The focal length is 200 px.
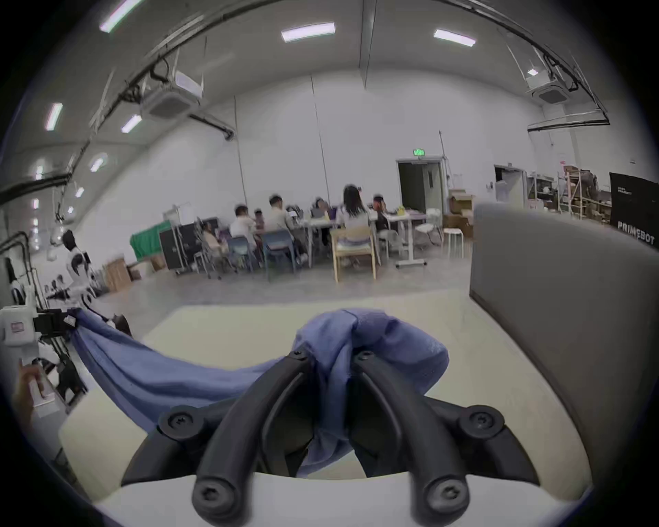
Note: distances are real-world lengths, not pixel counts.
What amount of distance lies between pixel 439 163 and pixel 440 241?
2821mm

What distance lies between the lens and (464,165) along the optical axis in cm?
476.0

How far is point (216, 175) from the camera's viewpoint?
5412mm

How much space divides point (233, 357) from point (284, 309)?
0.430 metres

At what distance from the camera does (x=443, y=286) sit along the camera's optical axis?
204.8cm

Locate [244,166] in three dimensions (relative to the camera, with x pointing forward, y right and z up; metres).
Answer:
(5.295, -2.676, 3.056)

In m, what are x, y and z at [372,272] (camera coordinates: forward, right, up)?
(2.828, 0.630, -0.125)

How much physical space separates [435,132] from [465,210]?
2.583m

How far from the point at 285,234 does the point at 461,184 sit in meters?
5.692

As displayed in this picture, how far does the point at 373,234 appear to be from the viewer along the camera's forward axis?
2591mm

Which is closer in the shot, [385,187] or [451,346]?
[451,346]

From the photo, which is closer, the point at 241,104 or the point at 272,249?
the point at 272,249

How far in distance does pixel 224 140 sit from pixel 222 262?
4460 mm

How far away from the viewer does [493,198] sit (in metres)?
4.949

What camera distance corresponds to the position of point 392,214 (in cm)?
300.1

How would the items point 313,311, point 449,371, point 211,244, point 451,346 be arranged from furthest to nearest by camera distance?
point 211,244 > point 313,311 > point 451,346 > point 449,371

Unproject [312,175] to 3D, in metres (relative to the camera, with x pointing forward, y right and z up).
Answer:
(5.285, -0.497, 2.544)

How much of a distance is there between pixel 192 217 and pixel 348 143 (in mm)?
5902

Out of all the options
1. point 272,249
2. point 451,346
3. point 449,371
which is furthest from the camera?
point 272,249

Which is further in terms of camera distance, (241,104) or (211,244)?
(241,104)

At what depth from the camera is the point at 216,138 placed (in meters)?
4.999

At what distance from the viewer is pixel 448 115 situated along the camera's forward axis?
427.5 centimetres

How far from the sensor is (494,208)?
24.31 inches
